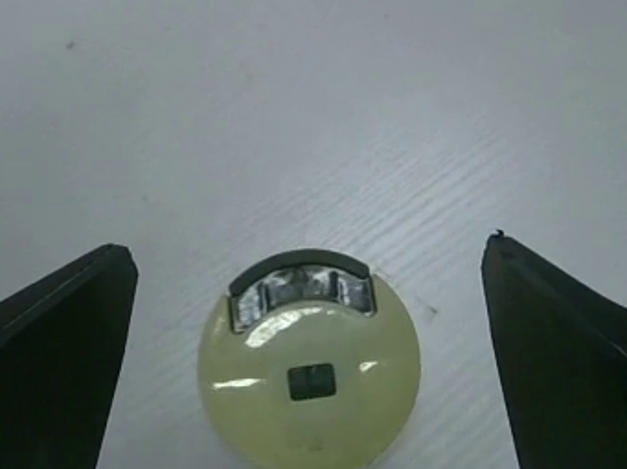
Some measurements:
fingers to the point at (309, 385) how far
Use mm. Return JSON.
Answer: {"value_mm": 26}
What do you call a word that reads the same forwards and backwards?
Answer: A palindrome.
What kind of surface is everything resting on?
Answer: It's a pale, whitish-grey surface with faint grain-like streaks.
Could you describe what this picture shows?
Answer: A round, pale yellow object with a dark rectangular mark in its middle and a curved metallic and dark piece at its top edge sits on a light surface, between two dark gripper fingers.
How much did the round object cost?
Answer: Can't tell from the photo.
